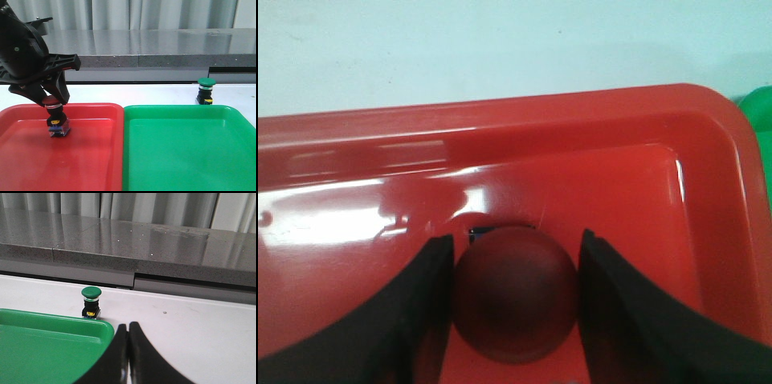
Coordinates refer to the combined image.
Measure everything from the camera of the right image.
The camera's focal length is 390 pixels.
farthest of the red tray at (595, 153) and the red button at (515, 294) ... red tray
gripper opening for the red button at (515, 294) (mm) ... 36
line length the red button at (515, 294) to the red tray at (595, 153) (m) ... 0.116
